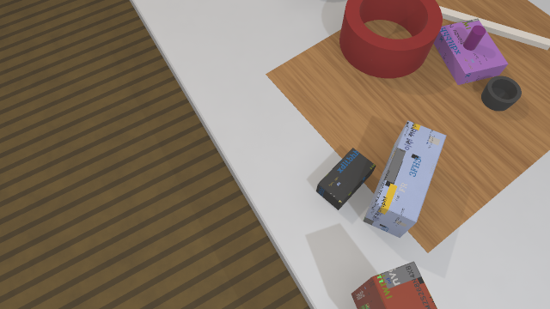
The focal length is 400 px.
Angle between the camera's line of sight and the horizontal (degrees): 64
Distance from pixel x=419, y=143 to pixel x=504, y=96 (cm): 15.7
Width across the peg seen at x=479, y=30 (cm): 1.4
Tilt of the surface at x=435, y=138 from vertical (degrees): 90
